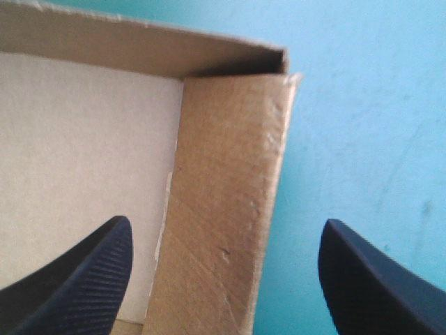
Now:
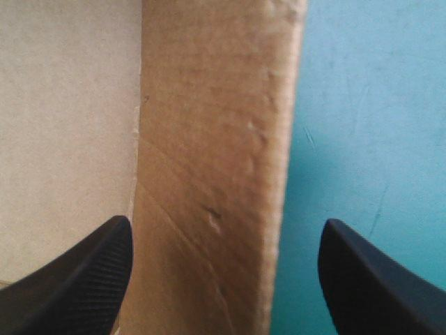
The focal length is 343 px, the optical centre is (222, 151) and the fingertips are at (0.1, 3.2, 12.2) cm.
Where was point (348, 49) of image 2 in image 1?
[317, 139]
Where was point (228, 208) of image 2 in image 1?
[235, 249]
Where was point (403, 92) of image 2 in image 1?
[355, 172]
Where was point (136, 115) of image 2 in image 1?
[169, 178]
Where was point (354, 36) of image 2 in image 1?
[322, 130]
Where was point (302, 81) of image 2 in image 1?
[284, 159]
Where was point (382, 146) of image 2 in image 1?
[338, 210]
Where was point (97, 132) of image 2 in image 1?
[131, 186]
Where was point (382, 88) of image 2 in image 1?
[340, 169]
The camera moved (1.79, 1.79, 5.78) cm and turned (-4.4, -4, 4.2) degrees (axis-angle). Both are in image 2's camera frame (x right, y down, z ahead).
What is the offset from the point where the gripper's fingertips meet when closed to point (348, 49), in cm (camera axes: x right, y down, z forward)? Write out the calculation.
Match in image 1: (317, 139)
Lens distortion: small
Without the rotation = (317, 139) rotated by (4.4, 4, -4.2) degrees = (342, 104)
Shift in y = 104 - 49 = 55 px
Pixels from centre = 104 - 151 = -47 px
Depth = (focal length · move down - pixels from centre · move ahead) / shift = (343 · 1.79 - (-47) · 5.78) / 55 = (613.97 - (-271.66)) / 55 = 885.63 / 55 = 16.1 cm
Right of the camera = (x - centre x) · depth / focal length = (348 - 222) · 16.1 / 343 = 5.9 cm
Down from the camera = (y - centre y) · depth / focal length = (49 - 151) · 16.1 / 343 = -4.8 cm
From the fingertips = (right, down, depth) - fingertips = (5.9, -4.8, 16.1) - (0.1, 3.2, 12.2) = (5.8, -8.0, 3.9) cm
Between the fingers? no
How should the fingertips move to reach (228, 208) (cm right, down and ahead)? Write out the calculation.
Match in image 1: (235, 249)
Lens distortion: small
Without the rotation = (235, 249) rotated by (4.4, 4, -4.2) degrees = (265, 219)
Shift in x = 265 - 228 = 37 px
Pixels from centre = 265 - 222 = 43 px
Depth = (focal length · move right - pixels from centre · move ahead) / shift = (343 · 1.79 - 43 · 5.78) / 37 = (613.97 - 248.54) / 37 = 365.43 / 37 = 9.9 cm
Right of the camera = (x - centre x) · depth / focal length = (228 - 222) · 9.9 / 343 = 0.2 cm
Down from the camera = (y - centre y) · depth / focal length = (208 - 151) · 9.9 / 343 = 1.6 cm
From the fingertips = (right, down, depth) - fingertips = (0.2, 1.6, 9.9) - (0.1, 3.2, 12.2) = (0.1, -1.6, -2.3) cm
Between the fingers? no
